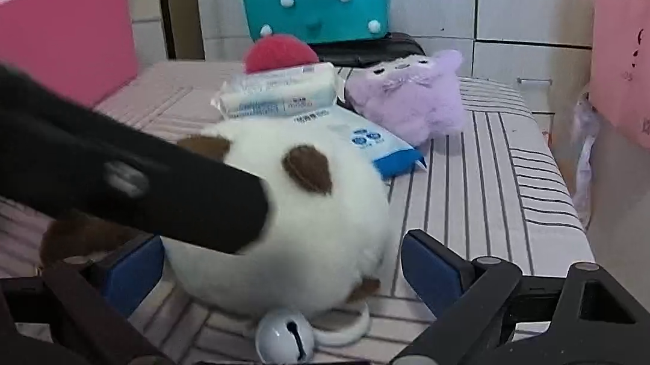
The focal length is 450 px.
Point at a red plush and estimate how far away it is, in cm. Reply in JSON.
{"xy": [272, 52], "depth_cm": 36.1}
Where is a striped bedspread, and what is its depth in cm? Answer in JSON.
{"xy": [490, 193], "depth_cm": 22.0}
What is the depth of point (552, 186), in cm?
22.0
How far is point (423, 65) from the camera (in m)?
0.285
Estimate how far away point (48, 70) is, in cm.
30.5
